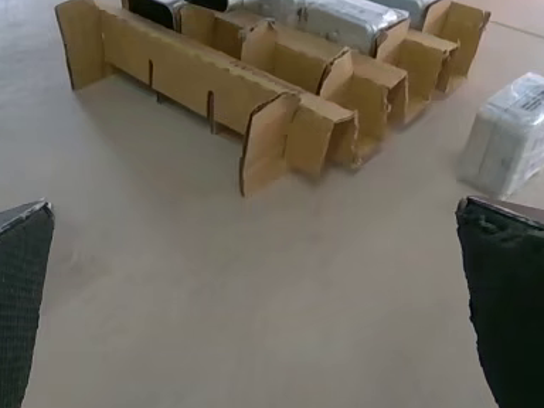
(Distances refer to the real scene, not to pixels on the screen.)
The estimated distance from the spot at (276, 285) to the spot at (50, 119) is 15.7 cm.
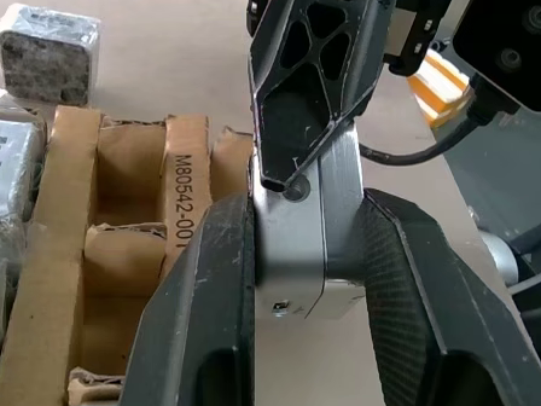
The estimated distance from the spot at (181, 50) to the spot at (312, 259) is 21.8 cm.
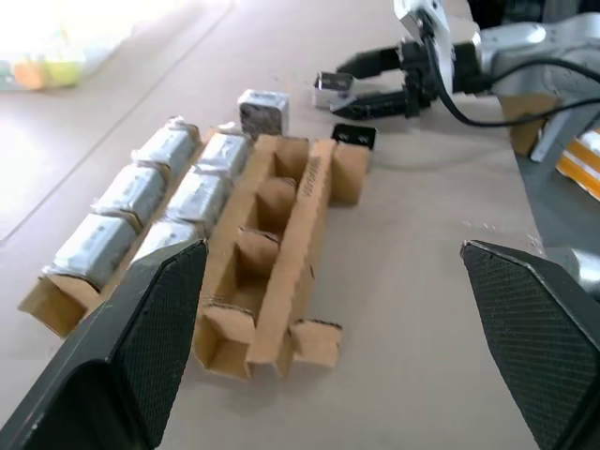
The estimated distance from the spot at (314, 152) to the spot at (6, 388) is 22.6 cm.
